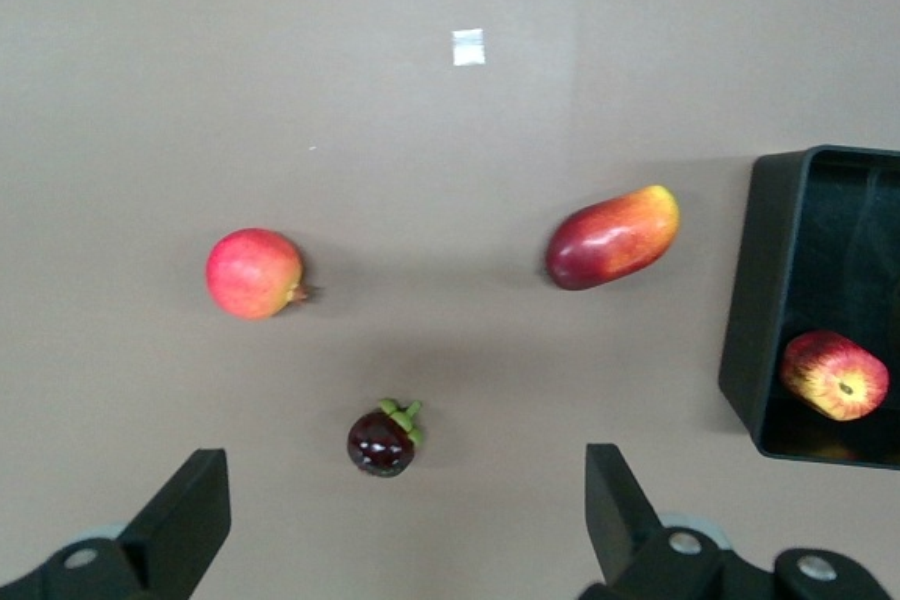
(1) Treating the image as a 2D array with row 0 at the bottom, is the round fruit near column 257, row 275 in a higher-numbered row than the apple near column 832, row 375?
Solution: yes
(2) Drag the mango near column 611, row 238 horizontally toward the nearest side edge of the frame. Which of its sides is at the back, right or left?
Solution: left
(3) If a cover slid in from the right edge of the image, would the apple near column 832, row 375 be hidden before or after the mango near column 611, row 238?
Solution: before
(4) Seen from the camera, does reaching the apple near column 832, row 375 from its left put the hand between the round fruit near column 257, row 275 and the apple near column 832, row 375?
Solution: yes
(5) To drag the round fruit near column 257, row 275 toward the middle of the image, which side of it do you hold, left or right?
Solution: right
